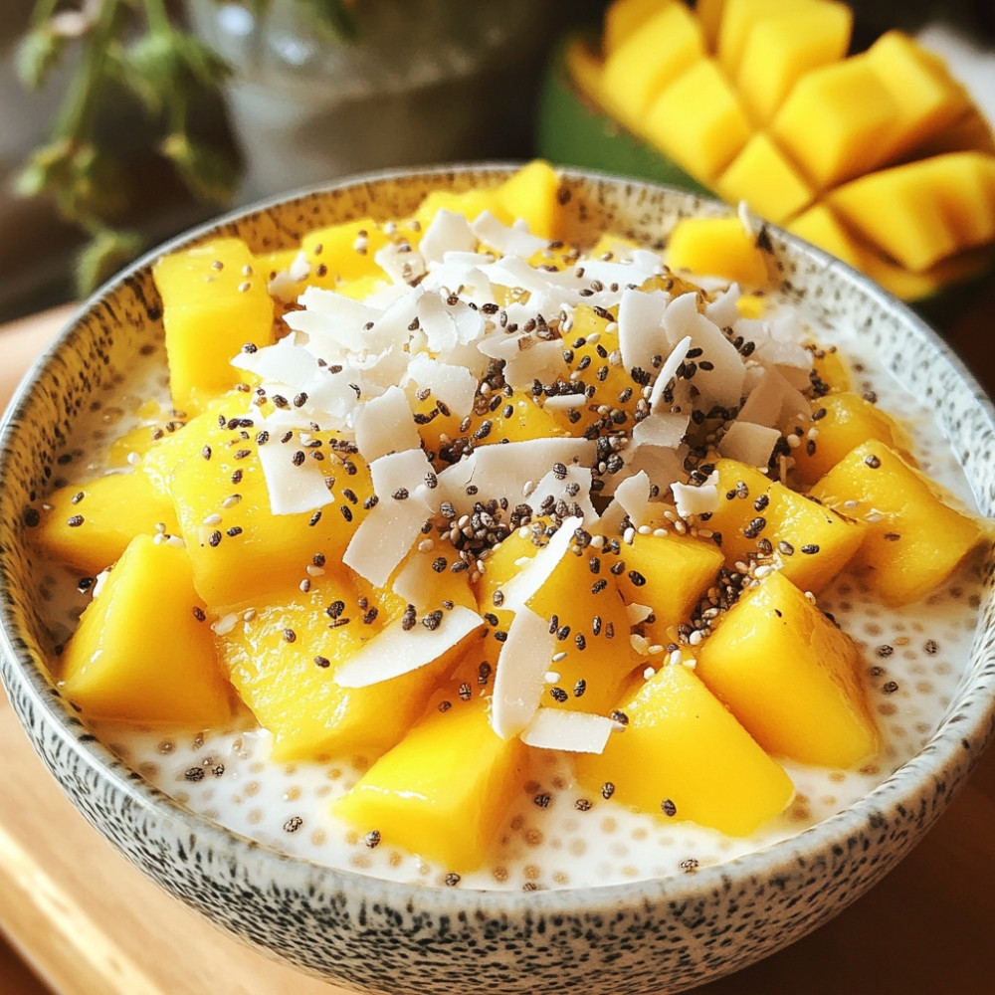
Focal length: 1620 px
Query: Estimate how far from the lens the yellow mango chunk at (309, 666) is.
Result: Roughly 237 millimeters.
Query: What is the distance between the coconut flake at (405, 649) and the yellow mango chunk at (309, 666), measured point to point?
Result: Close to 15 millimeters.
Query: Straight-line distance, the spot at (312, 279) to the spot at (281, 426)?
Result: Looks like 55 millimeters.
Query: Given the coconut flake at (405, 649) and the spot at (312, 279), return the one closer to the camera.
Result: The coconut flake at (405, 649) is the nearer one.
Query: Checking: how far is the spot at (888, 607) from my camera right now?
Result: The depth is 259 millimeters.
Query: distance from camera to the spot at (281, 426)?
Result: Maybe 257 millimeters.
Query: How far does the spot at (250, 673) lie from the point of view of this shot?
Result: Somewhere near 240 millimeters.
